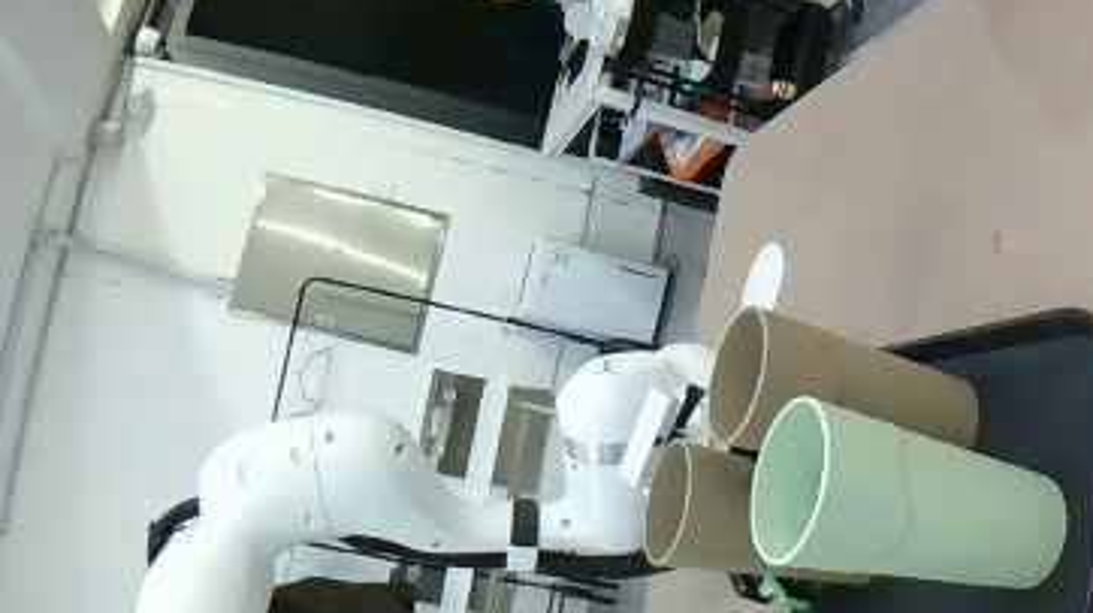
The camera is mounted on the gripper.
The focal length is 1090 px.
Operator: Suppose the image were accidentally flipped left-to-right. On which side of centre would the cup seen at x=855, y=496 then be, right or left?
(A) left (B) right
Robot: (A) left
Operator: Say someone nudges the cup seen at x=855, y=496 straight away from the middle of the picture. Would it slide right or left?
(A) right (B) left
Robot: (A) right
